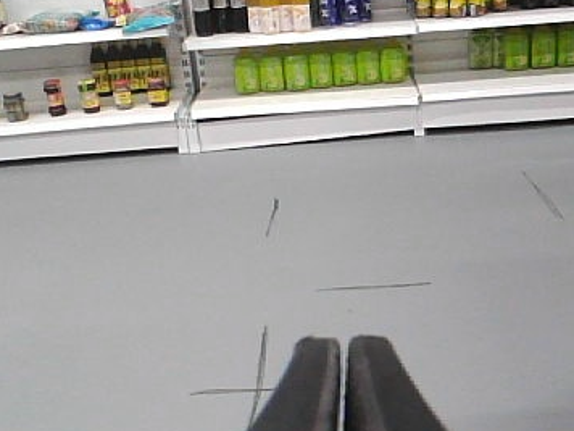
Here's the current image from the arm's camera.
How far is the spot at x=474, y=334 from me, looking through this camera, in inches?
approximately 70.1 in
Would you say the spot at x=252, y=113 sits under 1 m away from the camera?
no
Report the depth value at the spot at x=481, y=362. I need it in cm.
approximately 168.4 cm
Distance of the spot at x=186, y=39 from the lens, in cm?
approximately 310.3 cm
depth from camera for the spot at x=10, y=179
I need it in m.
approximately 3.019 m
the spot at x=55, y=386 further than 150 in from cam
no
